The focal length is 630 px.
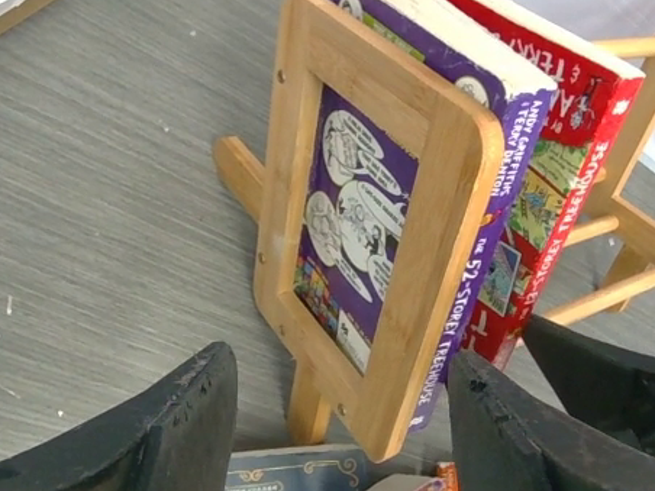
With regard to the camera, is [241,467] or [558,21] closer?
[241,467]

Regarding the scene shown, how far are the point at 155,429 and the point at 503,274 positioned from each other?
0.24 metres

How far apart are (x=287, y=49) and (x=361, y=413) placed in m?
0.19

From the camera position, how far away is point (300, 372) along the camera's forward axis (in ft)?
1.26

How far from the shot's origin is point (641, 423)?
284 mm

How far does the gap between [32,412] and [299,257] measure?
0.570 ft

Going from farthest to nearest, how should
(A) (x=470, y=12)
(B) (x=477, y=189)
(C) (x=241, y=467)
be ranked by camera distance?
(C) (x=241, y=467), (A) (x=470, y=12), (B) (x=477, y=189)

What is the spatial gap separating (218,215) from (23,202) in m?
0.12

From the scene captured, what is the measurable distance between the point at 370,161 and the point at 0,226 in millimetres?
218

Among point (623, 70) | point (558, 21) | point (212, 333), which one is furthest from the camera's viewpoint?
point (558, 21)

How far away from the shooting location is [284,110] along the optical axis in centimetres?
33.3

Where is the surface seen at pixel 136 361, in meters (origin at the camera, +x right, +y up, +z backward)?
(-0.116, -0.071, -0.382)

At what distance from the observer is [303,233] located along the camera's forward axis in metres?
0.37

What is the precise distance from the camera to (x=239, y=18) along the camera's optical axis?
0.46 metres

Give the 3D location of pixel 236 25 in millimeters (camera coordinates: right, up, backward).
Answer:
(-63, 155, -454)

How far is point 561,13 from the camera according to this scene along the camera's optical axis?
1.814ft

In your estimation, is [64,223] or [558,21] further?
[558,21]

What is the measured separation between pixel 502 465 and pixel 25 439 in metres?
0.33

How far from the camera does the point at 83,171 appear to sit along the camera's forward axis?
1.270 ft

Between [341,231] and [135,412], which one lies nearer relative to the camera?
[135,412]

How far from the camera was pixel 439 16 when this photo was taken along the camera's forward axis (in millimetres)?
263

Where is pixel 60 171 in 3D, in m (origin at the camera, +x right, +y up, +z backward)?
(-0.159, 0.043, -0.380)

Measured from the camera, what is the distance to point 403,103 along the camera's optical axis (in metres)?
0.25
